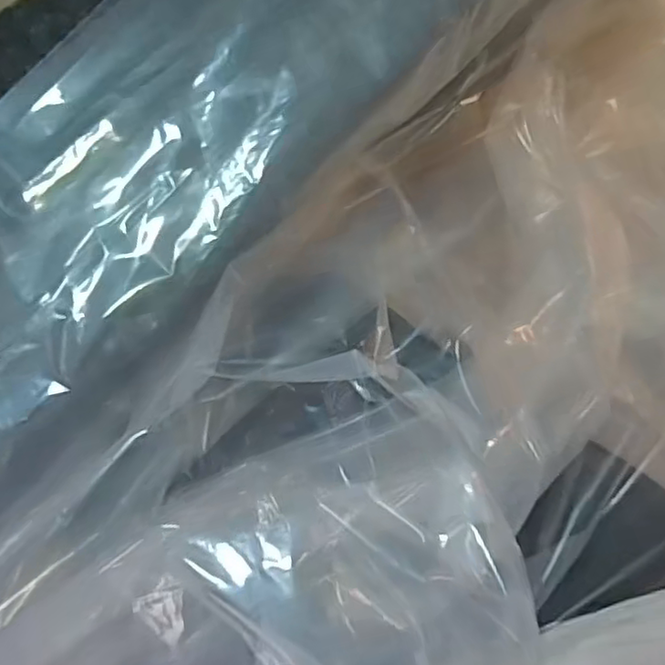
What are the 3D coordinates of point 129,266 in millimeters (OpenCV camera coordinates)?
(-102, -33, 309)

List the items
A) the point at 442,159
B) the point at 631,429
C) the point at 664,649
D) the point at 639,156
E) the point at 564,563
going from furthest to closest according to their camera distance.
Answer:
the point at 639,156 → the point at 631,429 → the point at 442,159 → the point at 564,563 → the point at 664,649

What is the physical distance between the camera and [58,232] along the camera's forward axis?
0.313m

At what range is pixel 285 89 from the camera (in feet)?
1.061

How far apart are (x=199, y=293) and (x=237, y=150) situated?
75 millimetres

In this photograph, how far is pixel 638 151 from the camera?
686 millimetres

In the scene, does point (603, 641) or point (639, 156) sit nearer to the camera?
point (603, 641)

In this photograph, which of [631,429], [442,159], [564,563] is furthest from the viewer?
[631,429]

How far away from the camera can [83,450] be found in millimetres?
332

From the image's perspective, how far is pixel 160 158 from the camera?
31.8 cm

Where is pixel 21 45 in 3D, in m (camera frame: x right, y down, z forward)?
(-0.173, -0.160, 0.328)

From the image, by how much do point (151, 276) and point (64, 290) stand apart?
0.142 feet

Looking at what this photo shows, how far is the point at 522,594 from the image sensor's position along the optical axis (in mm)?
289

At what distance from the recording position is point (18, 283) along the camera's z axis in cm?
30.7

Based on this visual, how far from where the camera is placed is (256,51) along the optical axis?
0.327 m

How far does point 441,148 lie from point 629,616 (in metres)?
0.304

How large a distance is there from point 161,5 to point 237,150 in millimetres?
105

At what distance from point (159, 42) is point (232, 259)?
5.21 inches

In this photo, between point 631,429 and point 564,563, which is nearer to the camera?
point 564,563

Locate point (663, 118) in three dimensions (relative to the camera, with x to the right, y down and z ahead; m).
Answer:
(0.345, -0.226, 0.684)

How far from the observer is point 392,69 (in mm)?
341

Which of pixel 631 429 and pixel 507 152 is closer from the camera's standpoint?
pixel 507 152

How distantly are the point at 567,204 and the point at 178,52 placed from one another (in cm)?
31.1
